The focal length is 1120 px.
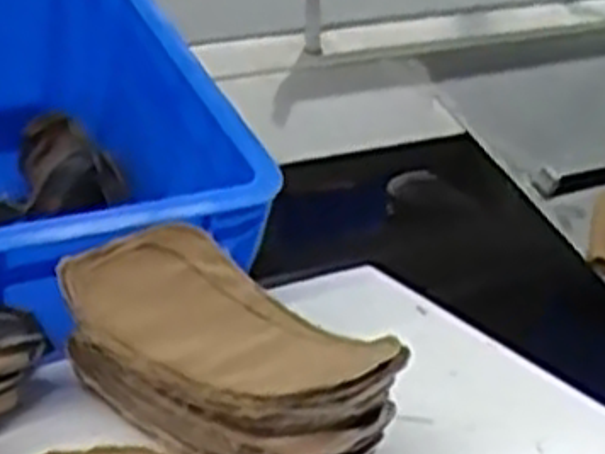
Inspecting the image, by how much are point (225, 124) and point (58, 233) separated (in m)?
0.14

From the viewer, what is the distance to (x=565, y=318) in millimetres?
1295

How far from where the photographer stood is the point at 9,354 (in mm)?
565

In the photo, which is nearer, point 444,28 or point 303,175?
point 303,175

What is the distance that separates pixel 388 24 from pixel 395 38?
0.02 meters

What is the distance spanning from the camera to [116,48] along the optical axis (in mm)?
867

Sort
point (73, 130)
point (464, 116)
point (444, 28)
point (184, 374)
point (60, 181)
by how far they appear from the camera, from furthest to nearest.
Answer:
point (444, 28) > point (464, 116) > point (73, 130) > point (60, 181) > point (184, 374)

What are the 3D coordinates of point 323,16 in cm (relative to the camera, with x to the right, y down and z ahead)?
(2.1, -21.2, 113.9)

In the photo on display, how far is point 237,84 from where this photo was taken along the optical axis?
1.09 metres

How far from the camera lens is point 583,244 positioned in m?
1.03

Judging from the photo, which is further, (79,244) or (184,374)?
(79,244)

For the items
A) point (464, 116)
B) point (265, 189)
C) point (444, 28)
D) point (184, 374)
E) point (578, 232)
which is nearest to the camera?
point (184, 374)

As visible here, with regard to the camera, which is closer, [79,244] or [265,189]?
[79,244]

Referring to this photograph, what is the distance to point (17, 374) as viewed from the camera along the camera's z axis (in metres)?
0.57

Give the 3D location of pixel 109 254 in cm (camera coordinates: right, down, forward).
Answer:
(-10.7, 1.5, 61.7)

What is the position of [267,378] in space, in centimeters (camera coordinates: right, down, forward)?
(-1.7, 7.4, 54.5)

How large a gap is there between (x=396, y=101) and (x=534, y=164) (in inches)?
5.94

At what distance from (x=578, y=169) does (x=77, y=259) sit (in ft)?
2.15

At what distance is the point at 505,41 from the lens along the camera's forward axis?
127.6cm

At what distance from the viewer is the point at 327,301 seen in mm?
730

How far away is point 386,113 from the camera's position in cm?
112.6

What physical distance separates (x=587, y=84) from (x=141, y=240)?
74.3 centimetres

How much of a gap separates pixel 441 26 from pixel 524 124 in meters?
0.16
